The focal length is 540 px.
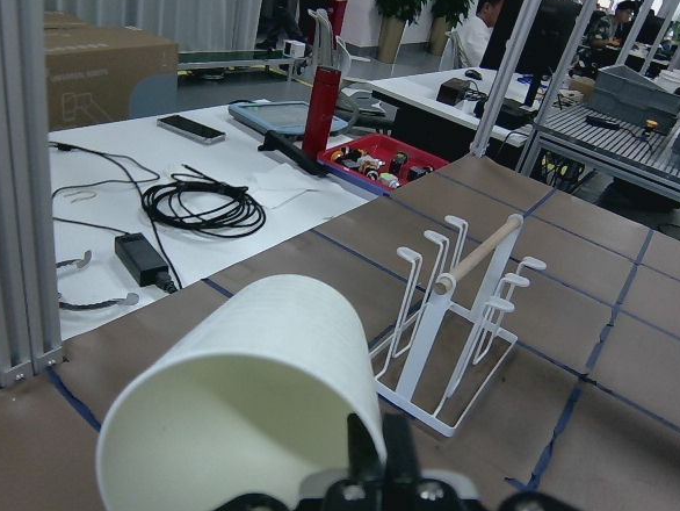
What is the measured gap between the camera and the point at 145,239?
2.863 feet

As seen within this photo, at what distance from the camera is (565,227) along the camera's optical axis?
45.74 inches

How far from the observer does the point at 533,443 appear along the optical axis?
1.998ft

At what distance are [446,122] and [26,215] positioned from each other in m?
1.854

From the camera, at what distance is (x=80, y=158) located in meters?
1.125

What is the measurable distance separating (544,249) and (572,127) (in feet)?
3.661

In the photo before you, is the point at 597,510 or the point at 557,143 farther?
the point at 557,143

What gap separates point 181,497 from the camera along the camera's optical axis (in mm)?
187

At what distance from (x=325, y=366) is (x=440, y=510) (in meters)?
0.055

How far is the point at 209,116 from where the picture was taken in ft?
4.856

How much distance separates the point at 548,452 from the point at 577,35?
156.9 centimetres

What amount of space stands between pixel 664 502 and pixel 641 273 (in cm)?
57.3

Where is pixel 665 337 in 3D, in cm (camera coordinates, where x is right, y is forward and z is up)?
(52.3, 85.9, -13.2)

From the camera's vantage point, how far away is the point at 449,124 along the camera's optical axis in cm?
209.9

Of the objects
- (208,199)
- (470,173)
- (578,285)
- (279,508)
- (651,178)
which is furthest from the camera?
(651,178)

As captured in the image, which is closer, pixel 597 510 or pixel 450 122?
pixel 597 510

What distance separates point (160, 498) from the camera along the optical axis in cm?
18.2

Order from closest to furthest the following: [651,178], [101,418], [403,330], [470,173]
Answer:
[101,418], [403,330], [470,173], [651,178]

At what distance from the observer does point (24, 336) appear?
1.655 feet

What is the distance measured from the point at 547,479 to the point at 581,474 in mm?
46

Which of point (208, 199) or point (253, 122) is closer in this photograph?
point (208, 199)

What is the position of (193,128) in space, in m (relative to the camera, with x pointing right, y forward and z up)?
(-0.370, 1.360, 0.321)

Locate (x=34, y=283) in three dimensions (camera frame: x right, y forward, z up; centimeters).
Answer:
(-27.6, 48.7, -2.6)
